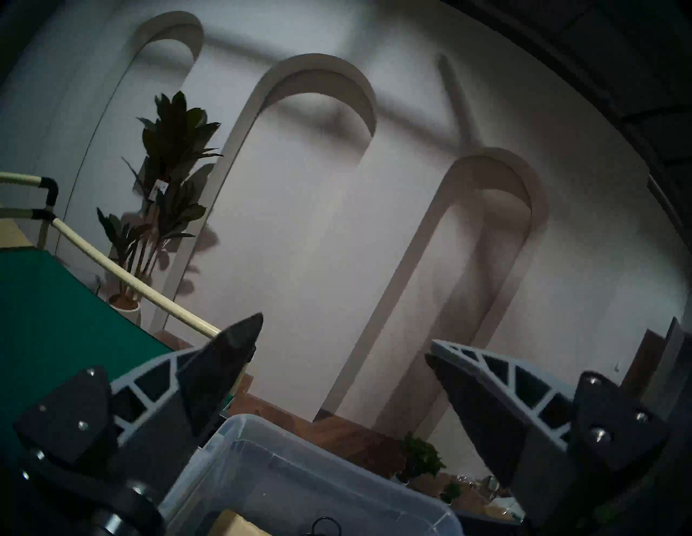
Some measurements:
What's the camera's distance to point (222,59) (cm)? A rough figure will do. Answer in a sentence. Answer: From where the picture was taken, point (222,59) is about 153 centimetres away.
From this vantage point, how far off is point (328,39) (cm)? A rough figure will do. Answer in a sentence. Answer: Point (328,39) is at a depth of 154 centimetres.
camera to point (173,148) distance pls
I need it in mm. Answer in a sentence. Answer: Point (173,148) lies at roughly 1375 millimetres from the camera.
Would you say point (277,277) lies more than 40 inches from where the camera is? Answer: Yes.
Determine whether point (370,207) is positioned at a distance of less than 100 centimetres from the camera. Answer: No.
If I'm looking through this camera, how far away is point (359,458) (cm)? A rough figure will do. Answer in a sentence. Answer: The distance from the camera to point (359,458) is 171 centimetres.
